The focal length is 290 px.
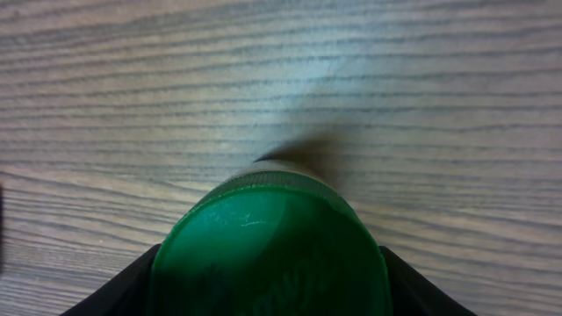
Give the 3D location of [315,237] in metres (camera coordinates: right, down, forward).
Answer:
(0.009, 0.020, 0.071)

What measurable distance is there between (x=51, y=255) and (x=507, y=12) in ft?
1.060

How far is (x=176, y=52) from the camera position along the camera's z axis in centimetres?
17.2

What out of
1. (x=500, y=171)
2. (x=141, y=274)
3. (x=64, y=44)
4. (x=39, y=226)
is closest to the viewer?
(x=141, y=274)

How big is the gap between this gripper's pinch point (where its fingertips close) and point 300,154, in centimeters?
8.6

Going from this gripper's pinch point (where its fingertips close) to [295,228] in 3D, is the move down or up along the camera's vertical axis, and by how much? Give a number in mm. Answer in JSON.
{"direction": "up", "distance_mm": 17}

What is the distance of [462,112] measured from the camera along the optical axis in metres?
0.157

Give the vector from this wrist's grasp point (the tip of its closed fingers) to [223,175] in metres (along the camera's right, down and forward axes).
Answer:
(-0.034, -0.023, 0.084)

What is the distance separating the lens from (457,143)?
0.160m

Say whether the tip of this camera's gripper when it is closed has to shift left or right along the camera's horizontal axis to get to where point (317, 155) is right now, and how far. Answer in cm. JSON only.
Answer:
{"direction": "right", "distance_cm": 2.3}

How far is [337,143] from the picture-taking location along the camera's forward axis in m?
0.168

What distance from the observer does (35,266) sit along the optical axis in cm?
20.5

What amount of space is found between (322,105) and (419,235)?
0.097 m

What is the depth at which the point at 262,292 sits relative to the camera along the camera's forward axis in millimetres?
71

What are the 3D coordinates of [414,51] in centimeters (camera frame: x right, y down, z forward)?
(7.5, -5.8, 15.6)

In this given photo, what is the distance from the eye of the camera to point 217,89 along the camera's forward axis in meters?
0.172

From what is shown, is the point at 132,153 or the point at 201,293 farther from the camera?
the point at 132,153

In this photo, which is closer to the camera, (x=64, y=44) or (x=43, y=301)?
(x=64, y=44)

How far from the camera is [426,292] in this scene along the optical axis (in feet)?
0.211

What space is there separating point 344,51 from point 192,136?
0.104 metres

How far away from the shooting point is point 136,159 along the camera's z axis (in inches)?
7.25

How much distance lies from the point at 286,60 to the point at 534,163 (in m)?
0.150

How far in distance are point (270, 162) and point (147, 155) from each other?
3.29 inches

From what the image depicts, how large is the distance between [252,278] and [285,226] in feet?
0.052

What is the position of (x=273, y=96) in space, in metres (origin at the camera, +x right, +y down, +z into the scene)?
(-0.003, -0.036, 0.169)

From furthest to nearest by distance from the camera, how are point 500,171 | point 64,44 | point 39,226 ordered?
1. point 39,226
2. point 64,44
3. point 500,171
